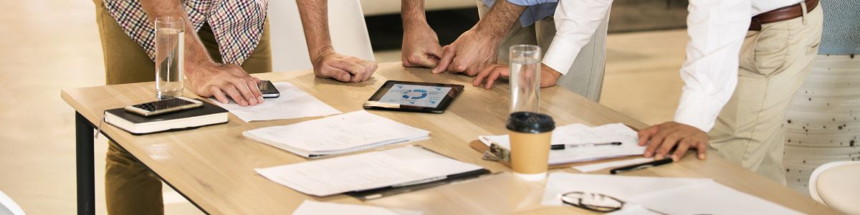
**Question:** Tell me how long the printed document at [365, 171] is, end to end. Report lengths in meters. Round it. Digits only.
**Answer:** 0.3

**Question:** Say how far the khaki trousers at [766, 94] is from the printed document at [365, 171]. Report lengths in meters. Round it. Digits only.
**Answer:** 0.9

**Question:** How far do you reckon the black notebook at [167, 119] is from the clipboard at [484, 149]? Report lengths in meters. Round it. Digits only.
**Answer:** 0.5

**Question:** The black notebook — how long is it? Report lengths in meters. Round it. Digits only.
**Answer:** 0.2

